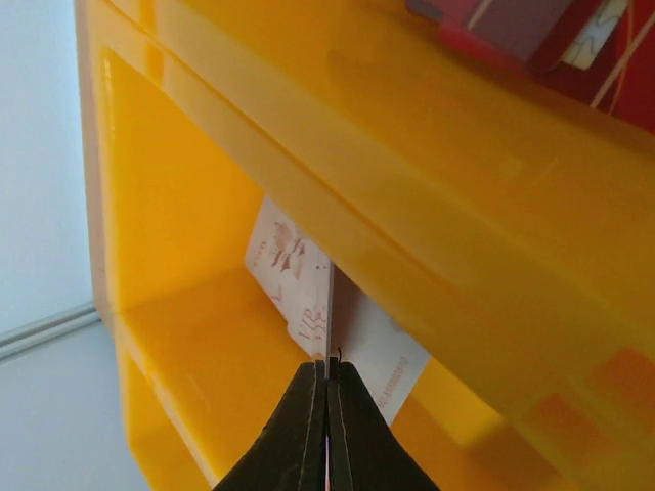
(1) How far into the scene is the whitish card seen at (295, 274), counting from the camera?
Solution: Maybe 147mm.
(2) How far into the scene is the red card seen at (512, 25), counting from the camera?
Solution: Maybe 75mm.
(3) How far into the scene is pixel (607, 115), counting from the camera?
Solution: Maybe 68mm.
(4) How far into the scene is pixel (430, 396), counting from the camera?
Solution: Maybe 151mm.
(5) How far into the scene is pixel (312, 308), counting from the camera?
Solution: Maybe 145mm.
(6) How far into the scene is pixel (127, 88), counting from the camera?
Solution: Maybe 102mm.
